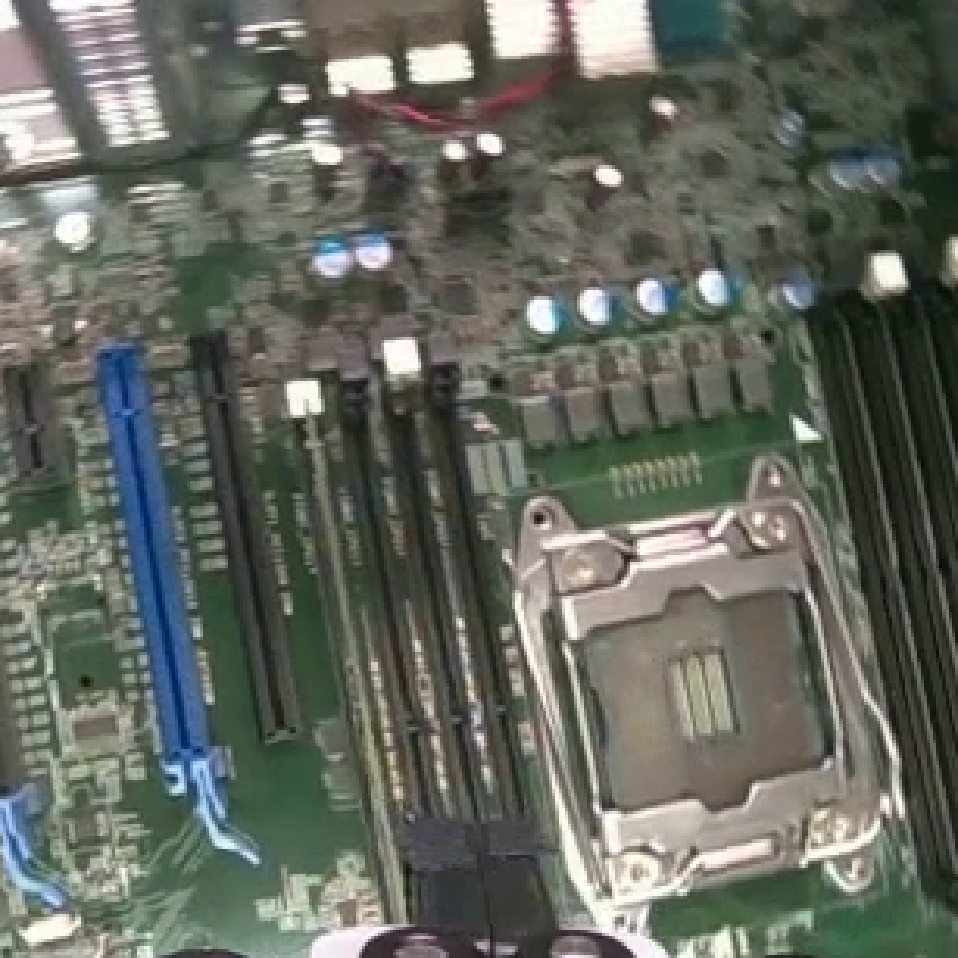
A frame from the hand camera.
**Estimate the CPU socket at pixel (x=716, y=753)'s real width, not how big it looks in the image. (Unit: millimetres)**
77 mm

